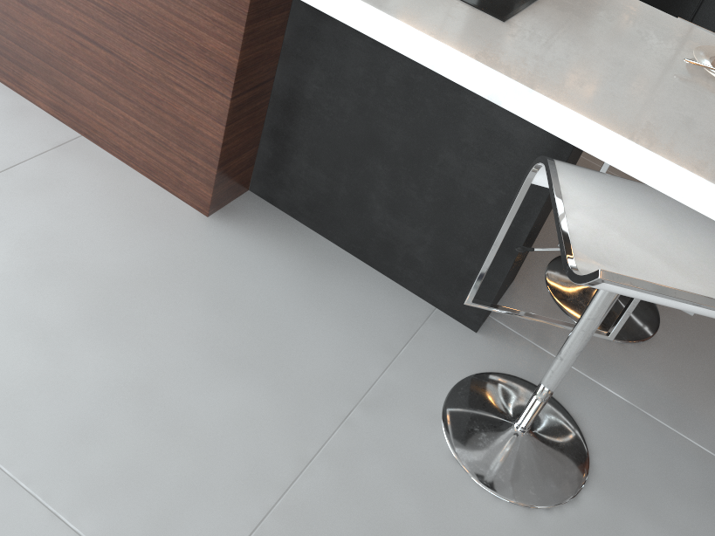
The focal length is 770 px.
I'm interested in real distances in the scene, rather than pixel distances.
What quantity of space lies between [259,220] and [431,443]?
0.76 metres

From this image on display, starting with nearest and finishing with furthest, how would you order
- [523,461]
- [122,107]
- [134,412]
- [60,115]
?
[134,412] → [523,461] → [122,107] → [60,115]

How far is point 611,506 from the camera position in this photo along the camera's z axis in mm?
1716

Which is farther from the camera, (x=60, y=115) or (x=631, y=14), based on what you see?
(x=60, y=115)

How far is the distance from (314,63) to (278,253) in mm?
500

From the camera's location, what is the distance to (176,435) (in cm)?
156

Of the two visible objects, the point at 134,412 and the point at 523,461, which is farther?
the point at 523,461

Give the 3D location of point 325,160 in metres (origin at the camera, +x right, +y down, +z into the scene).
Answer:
(-0.08, -0.28, 1.97)

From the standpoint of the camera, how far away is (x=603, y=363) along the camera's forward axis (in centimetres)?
204

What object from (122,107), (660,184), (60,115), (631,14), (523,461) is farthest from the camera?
(60,115)

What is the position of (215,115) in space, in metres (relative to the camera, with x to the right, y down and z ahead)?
(-0.34, -0.37, 1.85)

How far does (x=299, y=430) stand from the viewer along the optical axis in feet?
5.40

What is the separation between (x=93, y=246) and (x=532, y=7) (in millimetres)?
1167

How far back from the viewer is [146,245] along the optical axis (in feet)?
6.26

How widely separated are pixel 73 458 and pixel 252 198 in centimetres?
89

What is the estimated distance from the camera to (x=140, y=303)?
5.82ft

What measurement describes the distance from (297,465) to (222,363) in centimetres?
29

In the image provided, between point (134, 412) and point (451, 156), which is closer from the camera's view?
point (134, 412)

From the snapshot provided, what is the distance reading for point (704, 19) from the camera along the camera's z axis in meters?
2.56

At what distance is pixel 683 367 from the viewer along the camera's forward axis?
211 cm

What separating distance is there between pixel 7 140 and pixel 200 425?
1012 millimetres

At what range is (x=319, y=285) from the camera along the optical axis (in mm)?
1970

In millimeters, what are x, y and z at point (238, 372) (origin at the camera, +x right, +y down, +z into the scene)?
(-257, 224, 1710)
